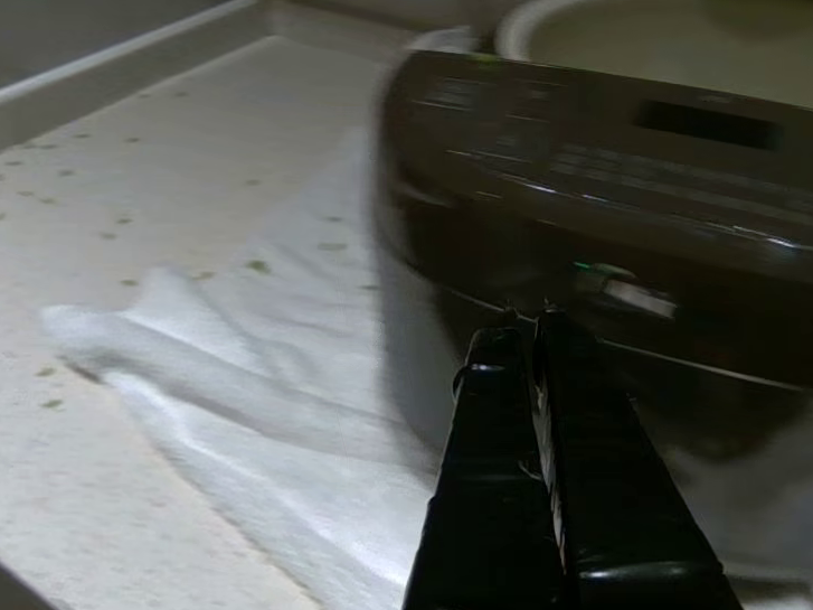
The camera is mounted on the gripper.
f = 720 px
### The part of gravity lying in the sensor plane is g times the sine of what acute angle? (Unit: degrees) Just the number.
51

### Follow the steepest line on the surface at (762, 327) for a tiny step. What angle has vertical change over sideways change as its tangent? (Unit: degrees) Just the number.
78

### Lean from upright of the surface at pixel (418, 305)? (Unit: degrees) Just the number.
2

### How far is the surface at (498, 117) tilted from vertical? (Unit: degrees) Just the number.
82

